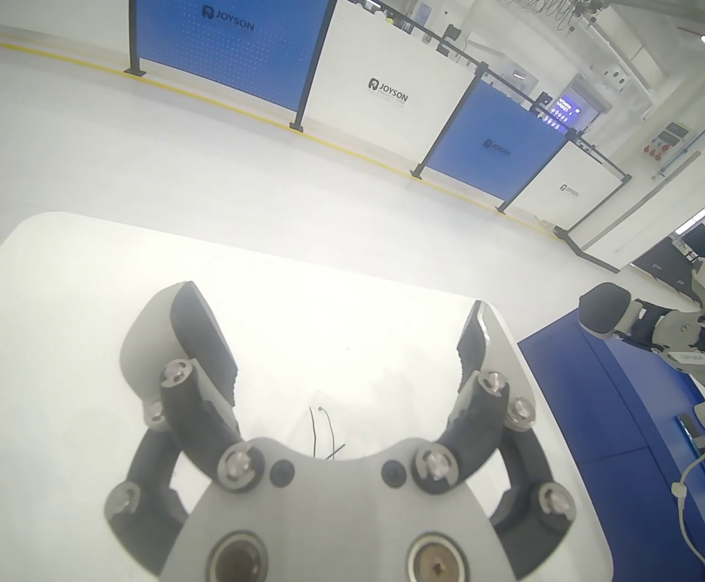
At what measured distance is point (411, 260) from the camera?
2.103 m

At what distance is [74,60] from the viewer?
1973mm

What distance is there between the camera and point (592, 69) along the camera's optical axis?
3219mm

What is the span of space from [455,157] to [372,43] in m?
1.534

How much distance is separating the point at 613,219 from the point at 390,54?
13.067 feet

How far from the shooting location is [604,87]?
3.362 meters

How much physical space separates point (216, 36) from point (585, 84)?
459.0 cm

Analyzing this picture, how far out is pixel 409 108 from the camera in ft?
8.833

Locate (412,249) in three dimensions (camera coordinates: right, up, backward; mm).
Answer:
(589, 345, -2198)

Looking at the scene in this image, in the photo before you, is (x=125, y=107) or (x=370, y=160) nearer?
(x=125, y=107)

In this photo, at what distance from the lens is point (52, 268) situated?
351mm

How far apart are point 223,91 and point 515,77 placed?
363.4 centimetres

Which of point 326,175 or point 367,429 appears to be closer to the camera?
point 367,429

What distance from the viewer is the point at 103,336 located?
1.079 ft

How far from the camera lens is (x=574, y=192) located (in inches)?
141.36

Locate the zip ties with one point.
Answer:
(315, 436)

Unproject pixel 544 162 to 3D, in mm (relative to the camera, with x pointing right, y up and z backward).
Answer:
(2573, 1640, -3216)

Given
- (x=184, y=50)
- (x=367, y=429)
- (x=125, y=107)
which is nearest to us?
(x=367, y=429)
